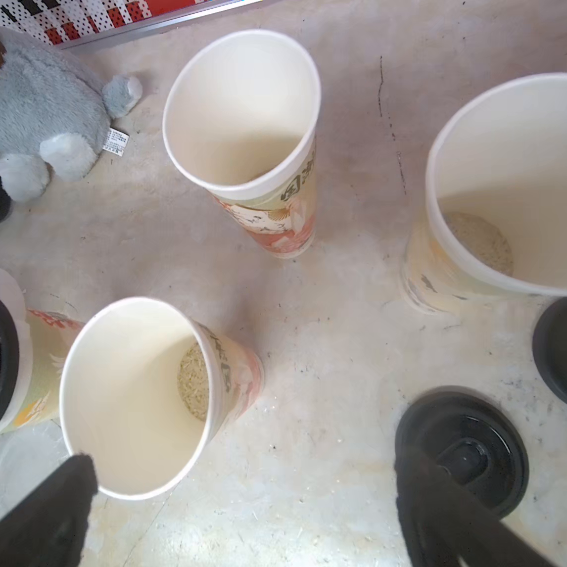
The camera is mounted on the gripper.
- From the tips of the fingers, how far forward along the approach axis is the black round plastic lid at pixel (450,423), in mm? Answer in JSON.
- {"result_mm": 126}
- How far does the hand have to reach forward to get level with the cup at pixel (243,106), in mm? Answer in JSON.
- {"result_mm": 187}
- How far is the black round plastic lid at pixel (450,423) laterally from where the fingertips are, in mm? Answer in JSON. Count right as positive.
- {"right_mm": 160}
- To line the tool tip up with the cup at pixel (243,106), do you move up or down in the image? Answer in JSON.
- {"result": "up"}
